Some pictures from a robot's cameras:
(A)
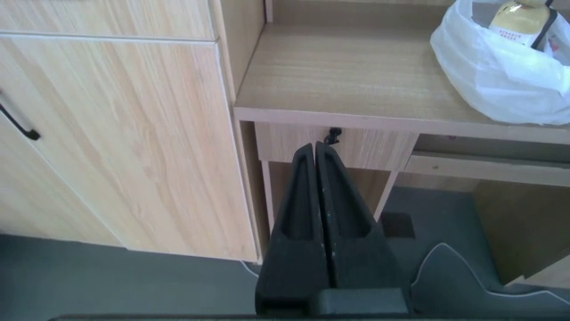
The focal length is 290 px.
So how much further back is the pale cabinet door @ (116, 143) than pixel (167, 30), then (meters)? 0.163 m
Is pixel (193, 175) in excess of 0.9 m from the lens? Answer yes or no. no
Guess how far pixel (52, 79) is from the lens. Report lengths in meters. 0.459 m
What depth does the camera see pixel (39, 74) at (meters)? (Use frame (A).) 0.454 m
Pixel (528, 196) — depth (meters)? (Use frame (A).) 0.901 m
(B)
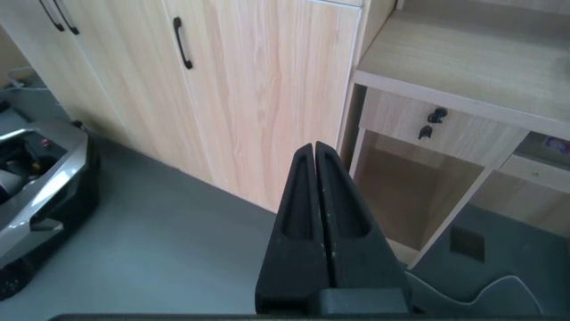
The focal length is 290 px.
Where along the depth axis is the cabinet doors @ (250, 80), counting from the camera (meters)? 0.660 m
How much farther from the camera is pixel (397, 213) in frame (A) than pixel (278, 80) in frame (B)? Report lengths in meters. 0.486 m
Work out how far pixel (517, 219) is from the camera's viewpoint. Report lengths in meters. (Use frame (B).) 1.097 m
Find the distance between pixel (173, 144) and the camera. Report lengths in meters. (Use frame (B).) 0.979 m
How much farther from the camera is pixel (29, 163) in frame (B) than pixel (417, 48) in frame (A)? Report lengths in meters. 0.350 m
